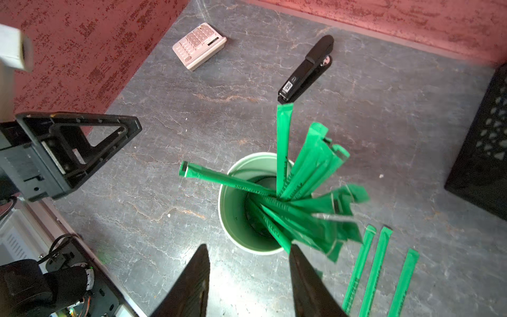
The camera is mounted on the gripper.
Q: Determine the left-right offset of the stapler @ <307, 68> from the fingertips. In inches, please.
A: right by 4.4
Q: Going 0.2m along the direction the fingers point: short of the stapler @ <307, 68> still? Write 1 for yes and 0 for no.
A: 1
